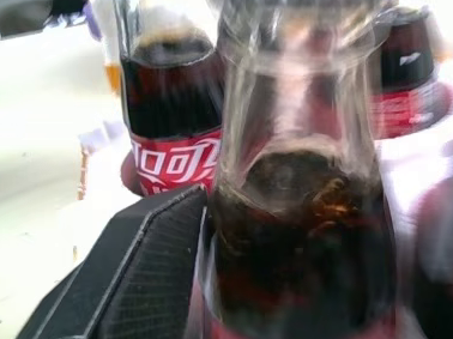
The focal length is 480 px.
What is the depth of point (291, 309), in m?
0.096
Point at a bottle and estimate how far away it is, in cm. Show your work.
Position in the image: (299, 270)
Endpoints: (209, 200), (384, 200)
Span in pixels = 384 - 209 = 175 px
True span ≈ 3.8 cm
Depth = focal length × true span / span in pixels = 480 × 3.8 / 175 = 10.4 cm
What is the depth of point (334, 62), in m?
0.089
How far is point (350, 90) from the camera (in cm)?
9.3
